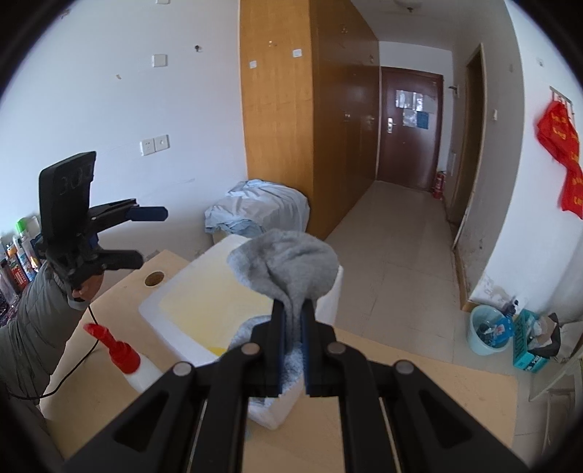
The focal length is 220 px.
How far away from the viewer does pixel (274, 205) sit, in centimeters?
140 centimeters
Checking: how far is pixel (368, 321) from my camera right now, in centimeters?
126 centimeters
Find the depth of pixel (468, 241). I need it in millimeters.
1418 millimeters
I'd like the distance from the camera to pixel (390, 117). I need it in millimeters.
2877 millimeters
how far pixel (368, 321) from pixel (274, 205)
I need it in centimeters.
94 centimeters
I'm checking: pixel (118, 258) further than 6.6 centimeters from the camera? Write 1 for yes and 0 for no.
1
